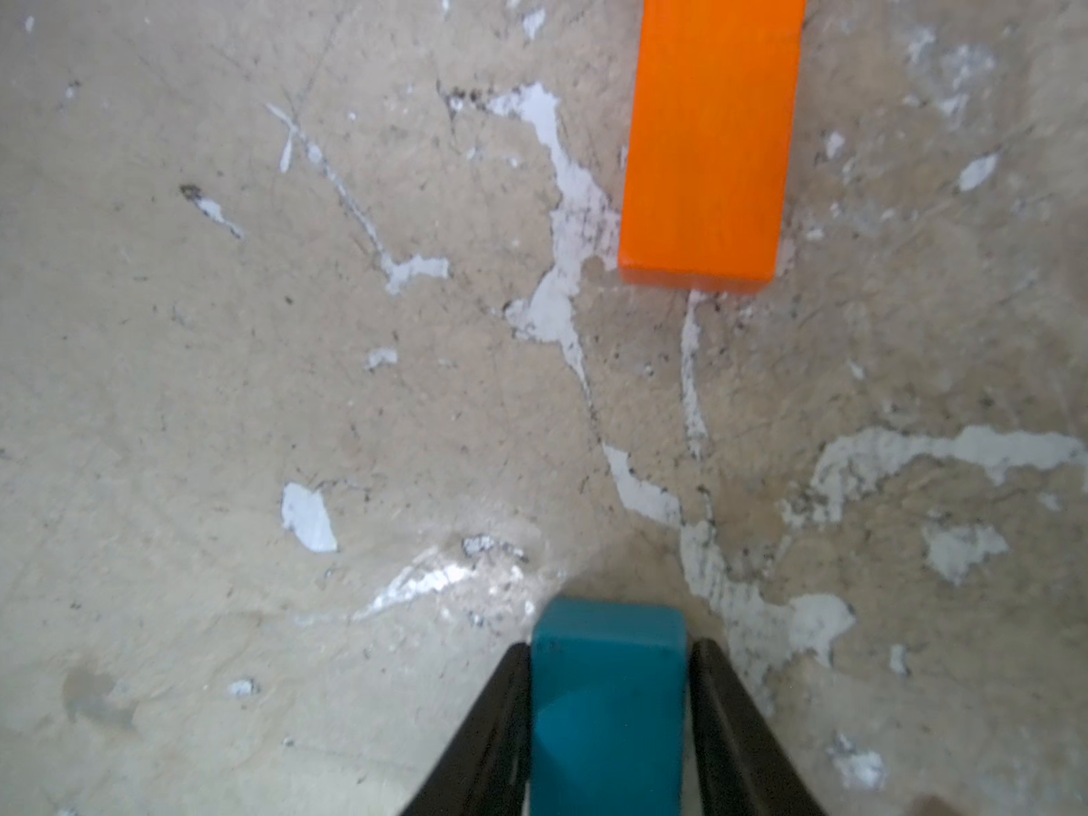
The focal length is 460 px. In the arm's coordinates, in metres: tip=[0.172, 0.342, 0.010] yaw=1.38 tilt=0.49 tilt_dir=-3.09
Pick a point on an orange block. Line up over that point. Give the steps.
Orange block: at (718, 49)
Going straight down, the gripper lands at: (610, 668)
Error right in the image ≈ 0.019 m
Error up in the image ≈ 0.111 m
Image right, in the arm's axes = (cos(yaw), sin(yaw)) = (cos(1.38), sin(1.38)) = (0.190, 0.982)
Image up, in the arm's axes = (-sin(yaw), cos(yaw)) = (-0.982, 0.190)
Move = error right × image right + error up × image up = 0.019 × (0.190, 0.982) + 0.111 × (-0.982, 0.190) = (-0.105, 0.040) m
New position = tip + move = (0.172, 0.342) + (-0.105, 0.040) = (0.067, 0.382) m
Distance to move = √((-0.105)² + 0.040²) = 0.112 m
Lined up before the move (within 0.02 m)? 0.112 ≥ 0.02, so no
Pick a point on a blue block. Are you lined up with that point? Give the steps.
Blue block: at (609, 653)
Going straight down, the gripper lands at: (610, 668)
Error right in the image ≈ 0.000 m
Error up in the image ≈ 0.008 m
Image right, in the arm's axes = (cos(yaw), sin(yaw)) = (cos(1.38), sin(1.38)) = (0.190, 0.982)
Image up, in the arm's axes = (-sin(yaw), cos(yaw)) = (-0.982, 0.190)
Move = error right × image right + error up × image up = 0.000 × (0.190, 0.982) + 0.008 × (-0.982, 0.190) = (-0.008, 0.002) m
New position = tip + move = (0.172, 0.342) + (-0.008, 0.002) = (0.164, 0.344) m
Distance to move = √((-0.008)² + 0.002²) = 0.008 m
Lined up (within 0.02 m)? 0.008 < 0.02, so yes
